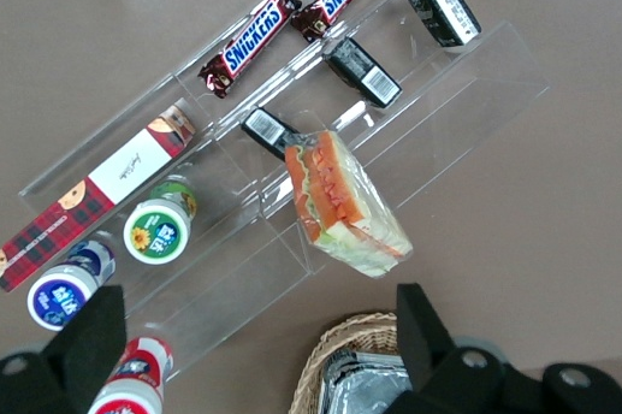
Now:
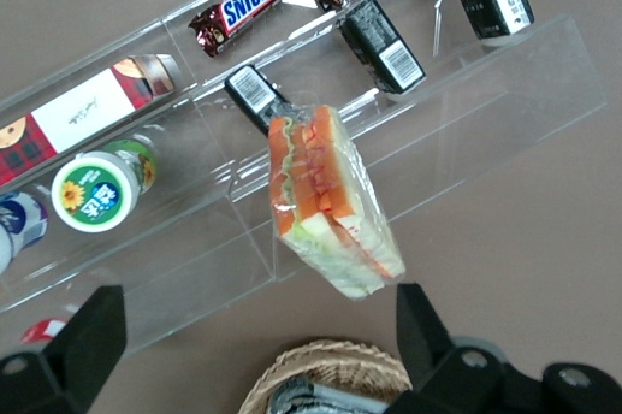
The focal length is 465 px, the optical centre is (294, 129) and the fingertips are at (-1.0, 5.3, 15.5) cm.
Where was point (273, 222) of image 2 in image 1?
[297, 225]
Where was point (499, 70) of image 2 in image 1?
[461, 73]
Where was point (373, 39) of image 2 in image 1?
[354, 69]
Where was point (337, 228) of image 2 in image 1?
[353, 229]
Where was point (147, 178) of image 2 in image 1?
[191, 211]
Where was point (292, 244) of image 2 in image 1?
[322, 247]
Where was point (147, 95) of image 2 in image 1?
[179, 144]
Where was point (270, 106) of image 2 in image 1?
[281, 137]
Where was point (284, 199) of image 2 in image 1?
[310, 214]
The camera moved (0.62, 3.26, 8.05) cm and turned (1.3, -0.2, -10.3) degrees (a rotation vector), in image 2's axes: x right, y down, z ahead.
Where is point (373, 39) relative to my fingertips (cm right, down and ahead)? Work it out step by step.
In image 1: (354, 69)
Lens distortion: small
Corrected for the turn = (354, 69) rotated by (-1.3, 0.2, 10.3) degrees = (364, 91)
Parallax in y = 91 − 39 = 52 px
Pixels from centre = 91 − 129 = -38 px
Depth = (focal length × move down − pixels from centre × move ahead) ÷ parallax = (465 × 3.26 − (-38) × 8.05) ÷ 52 = (1515.9 − (-305.9)) ÷ 52 = 1821.8 ÷ 52 = 35.0 cm
Right of the camera = (x − centre x) × depth ÷ focal length = (373 − 294) × 35.0 ÷ 465 = 5.9 cm
Down from the camera = (y − centre y) × depth ÷ focal length = (39 − 129) × 35.0 ÷ 465 = -6.8 cm
Offset = (right, down, depth) − fingertips = (5.9, -6.8, 35.0) − (-1.0, 5.3, 15.5) = (6.9, -12.1, 19.5) cm
Between the fingers? no
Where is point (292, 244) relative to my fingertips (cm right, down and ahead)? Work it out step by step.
In image 1: (322, 247)
Lens distortion: small
Corrected for the turn = (322, 247) rotated by (-1.3, 0.2, 10.3) degrees = (301, 262)
Parallax in y = 262 − 244 = 18 px
Pixels from centre = 262 − 129 = 133 px
Depth = (focal length × move down − pixels from centre × move ahead) ÷ parallax = (465 × 3.26 − 133 × 8.05) ÷ 18 = (1515.9 − 1070.65) ÷ 18 = 445.25 ÷ 18 = 24.7 cm
Right of the camera = (x − centre x) × depth ÷ focal length = (292 − 294) × 24.7 ÷ 465 = -0.1 cm
Down from the camera = (y − centre y) × depth ÷ focal length = (244 − 129) × 24.7 ÷ 465 = 6.1 cm
Offset = (right, down, depth) − fingertips = (-0.1, 6.1, 24.7) − (-1.0, 5.3, 15.5) = (0.9, 0.8, 9.2) cm
Between the fingers? no
